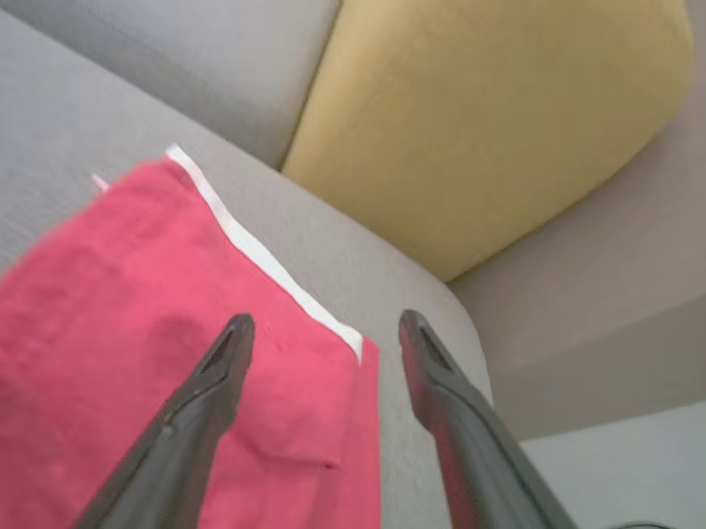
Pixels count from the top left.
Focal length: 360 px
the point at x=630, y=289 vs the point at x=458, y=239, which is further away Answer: the point at x=458, y=239
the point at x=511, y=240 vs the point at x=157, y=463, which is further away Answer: the point at x=511, y=240
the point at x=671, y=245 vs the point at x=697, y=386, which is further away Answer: the point at x=697, y=386
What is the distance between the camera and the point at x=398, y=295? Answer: 38.2 centimetres
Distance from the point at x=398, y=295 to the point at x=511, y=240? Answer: 21.7 centimetres
